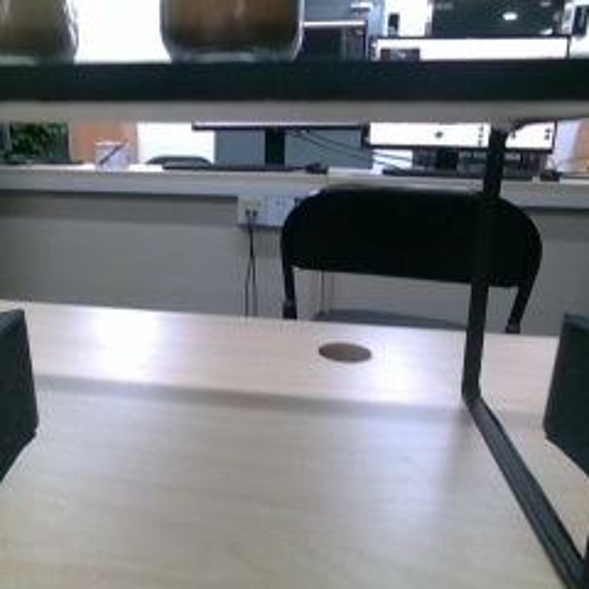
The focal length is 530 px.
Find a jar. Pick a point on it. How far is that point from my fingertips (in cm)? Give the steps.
Where the fingertips would meet: at (281, 323), depth: about 11.2 cm
Jar: at (212, 30), depth: about 20.3 cm
Forward = object depth - fingertip depth = 20.3 - 11.2 = 9.1 cm
Right of the fingertips: about -1.9 cm
Down from the fingertips: about -10.7 cm
Straight-line distance = sqrt(forward^2 + right^2 + down^2) = sqrt(9.1^2 + (-1.9)^2 + (-10.7)^2) = 14.2 cm
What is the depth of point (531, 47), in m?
1.596
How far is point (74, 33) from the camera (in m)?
0.240
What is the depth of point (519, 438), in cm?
35.6
